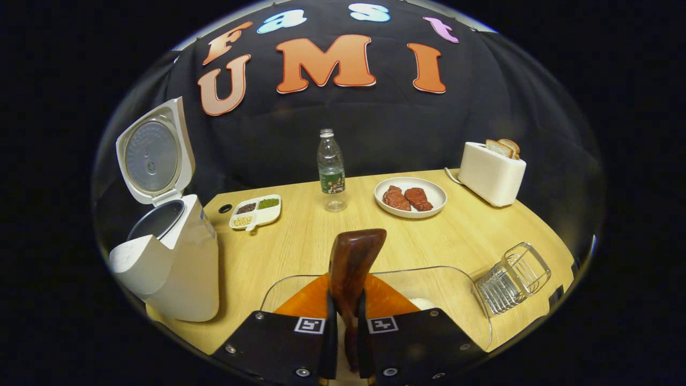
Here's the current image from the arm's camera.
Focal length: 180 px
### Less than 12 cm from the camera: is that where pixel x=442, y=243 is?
no

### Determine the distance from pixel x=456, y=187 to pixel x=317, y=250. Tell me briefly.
Somewhere around 50.9 cm.

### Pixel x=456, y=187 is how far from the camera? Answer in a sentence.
Its depth is about 51.2 cm.

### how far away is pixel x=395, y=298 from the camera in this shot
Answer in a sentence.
Pixel x=395, y=298 sits about 9.2 cm away.

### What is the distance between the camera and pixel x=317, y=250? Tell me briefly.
34.1 cm from the camera.

